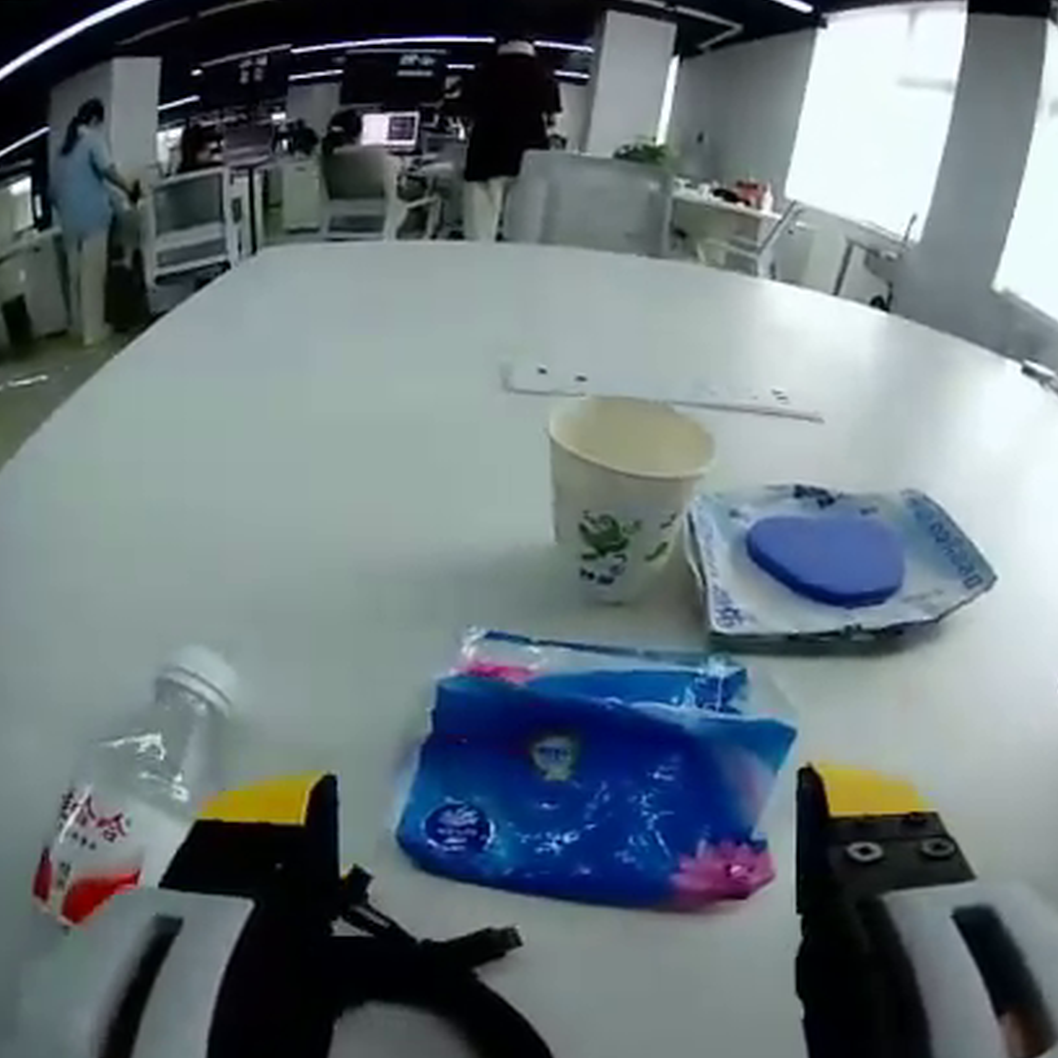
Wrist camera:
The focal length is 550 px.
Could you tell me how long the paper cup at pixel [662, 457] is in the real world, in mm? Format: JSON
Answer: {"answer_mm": 92}
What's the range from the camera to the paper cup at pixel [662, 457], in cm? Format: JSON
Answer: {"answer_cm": 25.4}
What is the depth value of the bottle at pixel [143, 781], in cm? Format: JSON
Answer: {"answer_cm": 11.1}
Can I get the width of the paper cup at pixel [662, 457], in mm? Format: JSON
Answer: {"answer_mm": 57}
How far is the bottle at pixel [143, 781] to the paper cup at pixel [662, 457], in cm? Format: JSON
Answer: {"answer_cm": 24.5}
